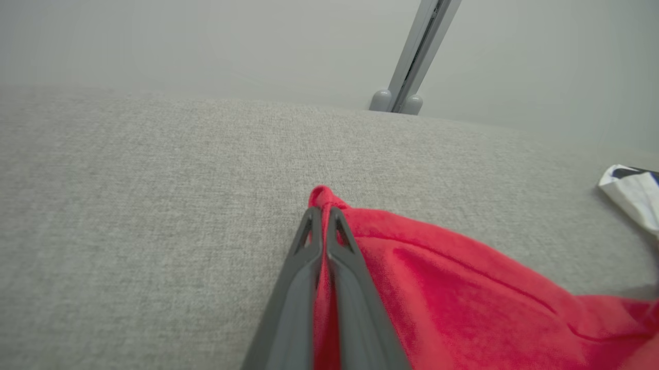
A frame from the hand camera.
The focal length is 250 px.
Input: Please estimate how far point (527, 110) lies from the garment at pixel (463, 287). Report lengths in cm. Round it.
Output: 69
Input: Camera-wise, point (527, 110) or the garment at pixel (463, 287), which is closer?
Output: garment at pixel (463, 287)
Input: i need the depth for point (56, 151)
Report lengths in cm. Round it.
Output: 12
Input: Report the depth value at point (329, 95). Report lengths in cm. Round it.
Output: 52
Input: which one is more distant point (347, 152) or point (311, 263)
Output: point (347, 152)
